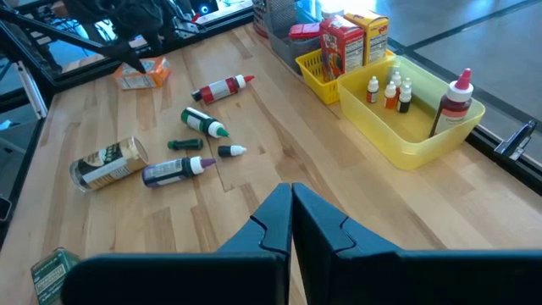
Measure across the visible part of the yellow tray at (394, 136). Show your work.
Physical size ~ 18.9 cm
Edges: (368, 65), (452, 149)
Apparent size = sqrt((452 - 368)**2 + (149 - 65)**2) = 119 px
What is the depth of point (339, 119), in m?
0.485
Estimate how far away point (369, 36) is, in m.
0.445
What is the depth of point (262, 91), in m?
0.581
